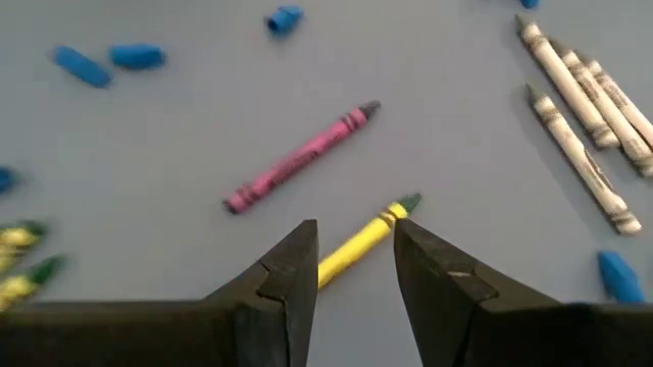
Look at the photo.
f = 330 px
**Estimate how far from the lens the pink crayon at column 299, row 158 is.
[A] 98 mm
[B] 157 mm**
B

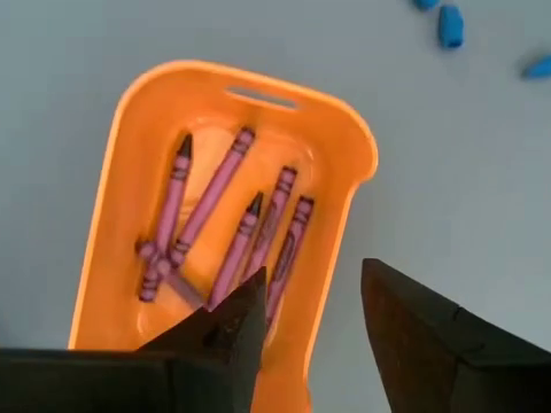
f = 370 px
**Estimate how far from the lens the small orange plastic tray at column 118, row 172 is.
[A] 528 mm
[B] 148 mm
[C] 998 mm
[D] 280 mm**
B

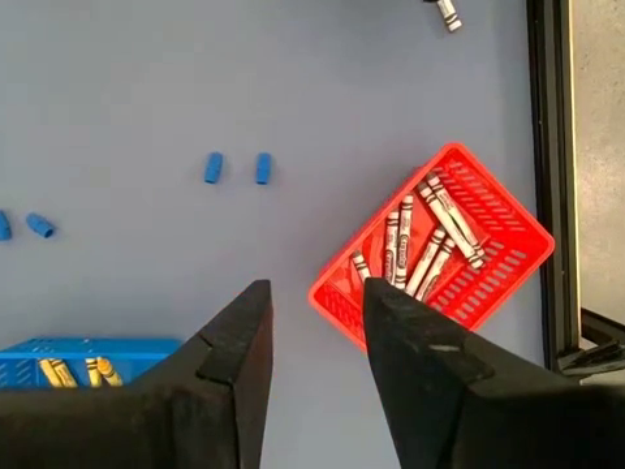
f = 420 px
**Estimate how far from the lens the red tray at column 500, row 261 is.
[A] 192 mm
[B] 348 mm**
B

